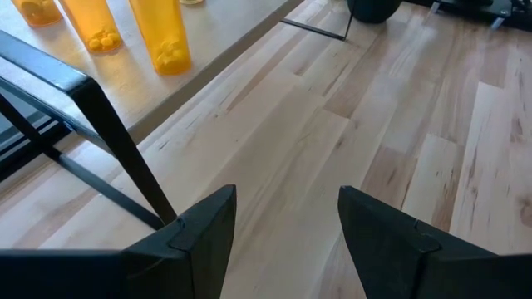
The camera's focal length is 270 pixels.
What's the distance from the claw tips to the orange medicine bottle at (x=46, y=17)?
21.7 centimetres
